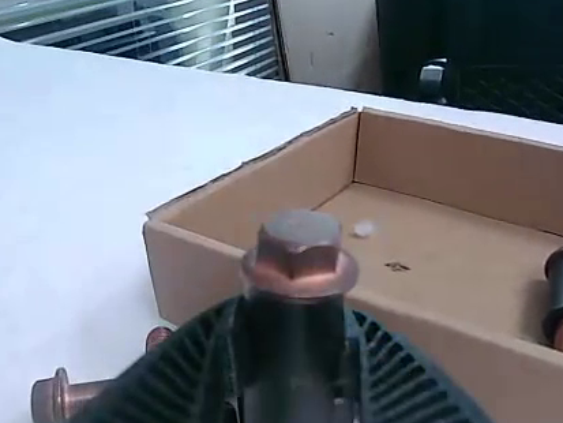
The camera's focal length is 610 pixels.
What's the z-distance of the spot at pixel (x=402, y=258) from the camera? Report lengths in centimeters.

About 26.5 cm.

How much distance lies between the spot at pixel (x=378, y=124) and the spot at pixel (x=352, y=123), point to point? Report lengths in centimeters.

1.3 cm

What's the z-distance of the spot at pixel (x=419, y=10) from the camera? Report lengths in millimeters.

I'd estimate 1385 mm.

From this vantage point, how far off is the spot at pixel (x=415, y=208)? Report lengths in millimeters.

It's about 303 mm away.

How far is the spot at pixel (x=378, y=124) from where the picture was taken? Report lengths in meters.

The depth is 0.302 m.

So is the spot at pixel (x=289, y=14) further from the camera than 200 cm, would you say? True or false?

False.

